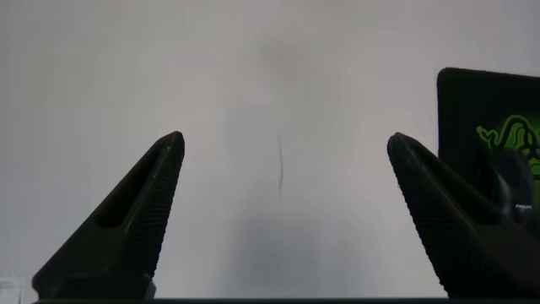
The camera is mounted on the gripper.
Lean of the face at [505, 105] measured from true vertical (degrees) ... 90
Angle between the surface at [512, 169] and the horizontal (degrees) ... 20
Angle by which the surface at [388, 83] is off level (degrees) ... 0
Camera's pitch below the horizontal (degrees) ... 79
